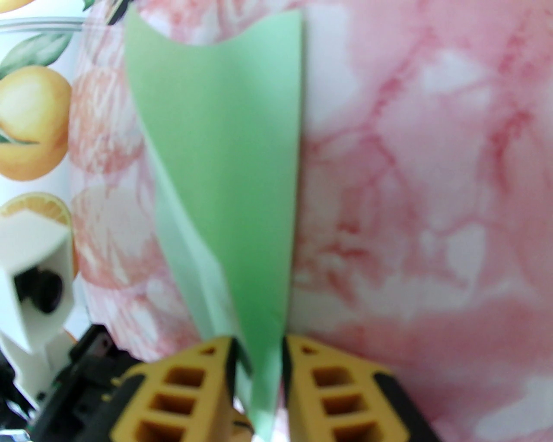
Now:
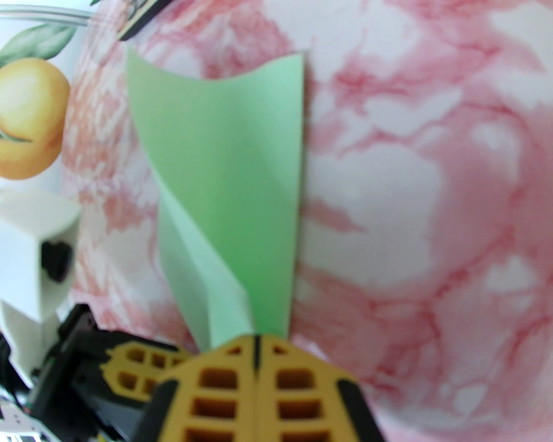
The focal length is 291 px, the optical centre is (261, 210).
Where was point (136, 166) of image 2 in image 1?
[125, 122]
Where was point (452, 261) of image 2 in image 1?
[381, 77]
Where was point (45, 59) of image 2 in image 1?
[45, 66]
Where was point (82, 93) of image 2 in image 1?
[82, 86]
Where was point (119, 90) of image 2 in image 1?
[111, 67]
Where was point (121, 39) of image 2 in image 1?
[109, 23]
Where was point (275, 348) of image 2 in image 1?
on the gripper
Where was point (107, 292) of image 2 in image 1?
[110, 261]
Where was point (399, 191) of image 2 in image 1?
[317, 36]
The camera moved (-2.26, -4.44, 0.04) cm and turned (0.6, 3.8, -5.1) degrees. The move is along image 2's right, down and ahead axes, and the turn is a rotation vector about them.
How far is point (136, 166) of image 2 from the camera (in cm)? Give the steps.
In image 1: (125, 122)
Lens distortion: too large to triangulate
Depth: about 18.9 cm
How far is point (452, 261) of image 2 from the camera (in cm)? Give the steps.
In image 1: (381, 77)
Lens distortion: too large to triangulate
Depth: about 6.4 cm
